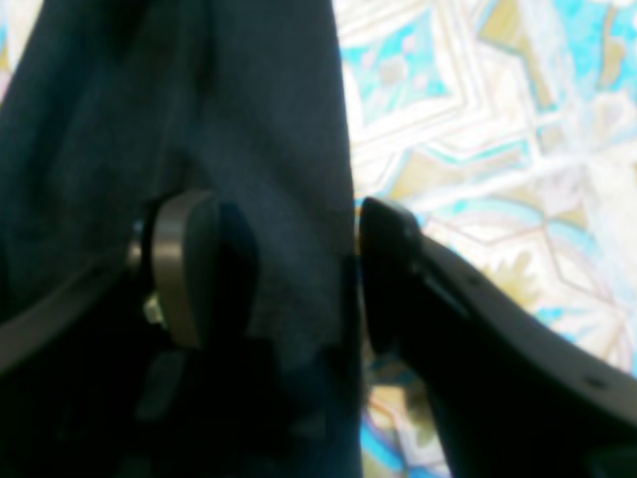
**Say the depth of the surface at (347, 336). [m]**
0.100 meters.

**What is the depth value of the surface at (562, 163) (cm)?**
10.9 centimeters.

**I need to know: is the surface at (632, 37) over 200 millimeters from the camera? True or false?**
False.

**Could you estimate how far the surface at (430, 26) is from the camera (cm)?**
11.2 centimeters.

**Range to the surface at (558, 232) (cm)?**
10.9 centimeters.

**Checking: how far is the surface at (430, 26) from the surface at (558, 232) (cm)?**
6.8 centimeters.

